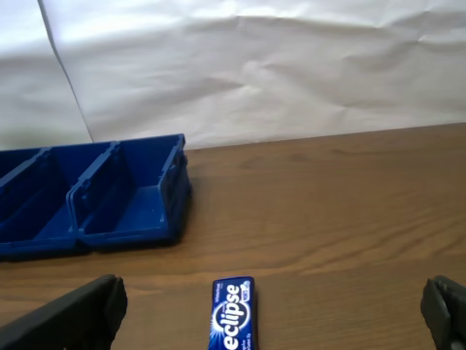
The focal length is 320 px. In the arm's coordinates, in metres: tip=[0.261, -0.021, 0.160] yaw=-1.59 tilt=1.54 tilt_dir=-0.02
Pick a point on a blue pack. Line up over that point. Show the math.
Blue pack: at (232, 326)
Going straight down, the gripper lands: below the image
Error right in the image ≈ -0.050 m
Error up in the image ≈ 0.088 m
Image right, in the arm's axes = (cos(yaw), sin(yaw)) = (cos(-1.59), sin(-1.59)) = (-0.019, -1.000)
Image up, in the arm's axes = (-sin(yaw), cos(yaw)) = (1.000, -0.019)
Move = error right × image right + error up × image up = -0.050 × (-0.019, -1.000) + 0.088 × (1.000, -0.019) = (0.089, 0.048) m
New position = tip + move = (0.261, -0.021) + (0.089, 0.048) = (0.350, 0.027) m
Length of the move = √(0.089² + 0.048²) = 0.101 m
Lined up already (within 0.02 m)? 0.101 ≥ 0.02, so no
